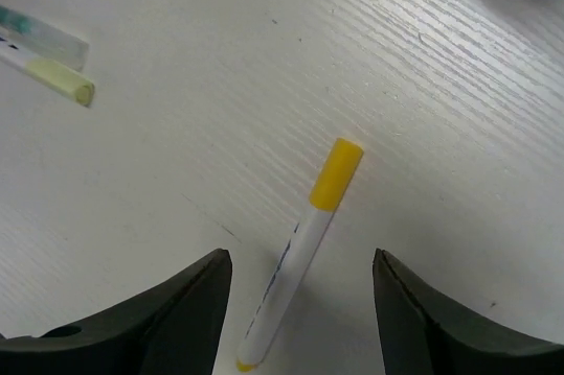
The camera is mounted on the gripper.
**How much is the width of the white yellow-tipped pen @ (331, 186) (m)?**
0.014 m.

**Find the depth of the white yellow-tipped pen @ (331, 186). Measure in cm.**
17.7 cm.

